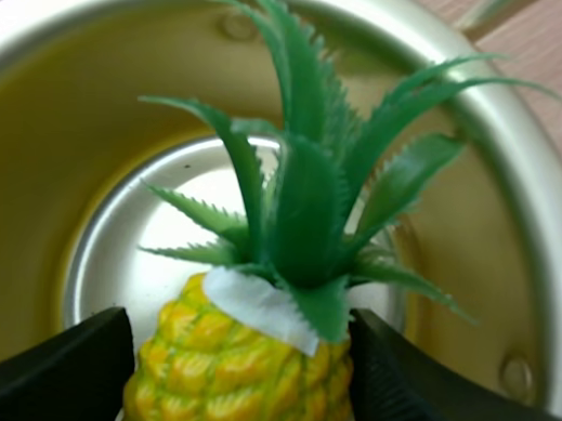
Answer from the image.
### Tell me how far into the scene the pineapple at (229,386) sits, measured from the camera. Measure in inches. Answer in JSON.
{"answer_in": 3.2}

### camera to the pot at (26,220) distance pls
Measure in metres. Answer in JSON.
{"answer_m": 0.141}

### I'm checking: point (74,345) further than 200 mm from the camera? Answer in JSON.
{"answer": false}

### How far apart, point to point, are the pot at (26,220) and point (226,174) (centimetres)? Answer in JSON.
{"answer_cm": 7.0}

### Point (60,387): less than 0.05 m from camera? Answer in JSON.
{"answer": false}

